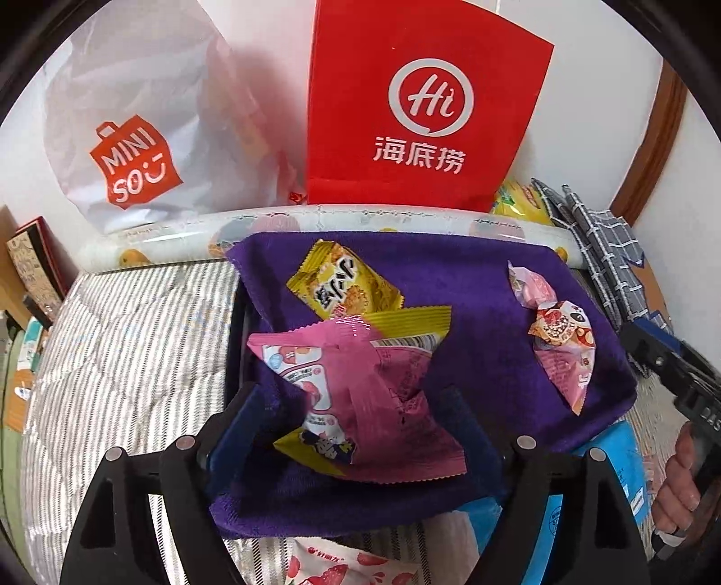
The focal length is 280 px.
### How far is it from the spot at pixel (x=238, y=205) over to the spot at pixel (x=585, y=252) (cm)? Reply in plain English.
The distance is about 44.5cm.

### Estimate the distance between the camera and the spot at pixel (x=312, y=241). (in cm) Reply in plain English.
The camera is 22.0cm from the spot at pixel (x=312, y=241).

### distance from camera to the spot at pixel (x=152, y=321) (cm)? Reply in plain English.
18.7cm or so.

### Is it the case that the spot at pixel (x=191, y=335) lies farther from the camera than the spot at pixel (x=585, y=252)?
no

### does the spot at pixel (x=454, y=299) sit further than 14cm away from the lens
yes

### Which one's further back, the spot at pixel (x=530, y=365) or the spot at pixel (x=238, y=205)? Reply in plain English.
the spot at pixel (x=238, y=205)

